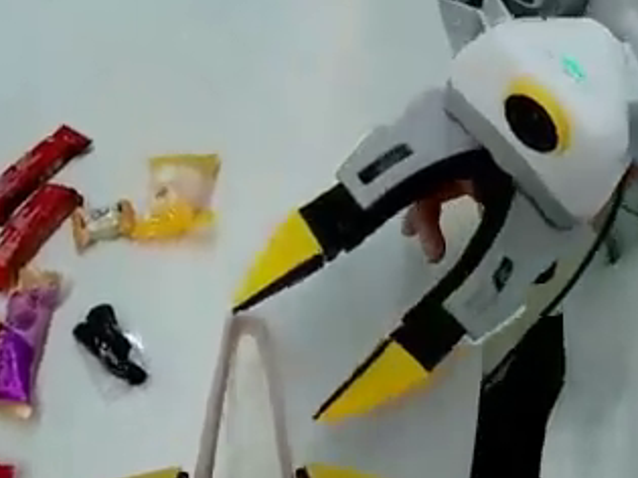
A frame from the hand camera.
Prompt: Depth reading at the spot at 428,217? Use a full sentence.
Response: The distance from the camera to the spot at 428,217 is 22.0 centimetres.

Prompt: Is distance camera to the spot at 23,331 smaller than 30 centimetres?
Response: Yes

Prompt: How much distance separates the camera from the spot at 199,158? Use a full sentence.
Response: The distance between the lens and the spot at 199,158 is 28.7 centimetres.

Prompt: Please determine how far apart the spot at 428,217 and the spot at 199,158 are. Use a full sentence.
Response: The Euclidean distance from the spot at 428,217 to the spot at 199,158 measures 16.2 centimetres.

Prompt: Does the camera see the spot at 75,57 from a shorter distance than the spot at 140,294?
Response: No

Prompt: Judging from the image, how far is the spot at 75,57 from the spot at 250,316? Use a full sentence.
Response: As the crow flies, the spot at 75,57 to the spot at 250,316 is 34.5 centimetres.

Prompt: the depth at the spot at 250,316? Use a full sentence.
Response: Relative to the camera, the spot at 250,316 sits at a depth of 23.5 centimetres.

